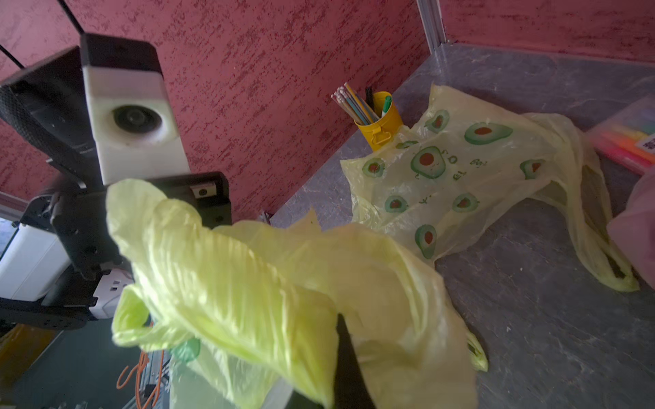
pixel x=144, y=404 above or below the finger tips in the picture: below
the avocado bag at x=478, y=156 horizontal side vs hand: right
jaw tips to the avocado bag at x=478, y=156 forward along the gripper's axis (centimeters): 34.1
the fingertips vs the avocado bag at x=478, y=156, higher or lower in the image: lower
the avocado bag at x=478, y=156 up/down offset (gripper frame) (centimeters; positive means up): -3.1
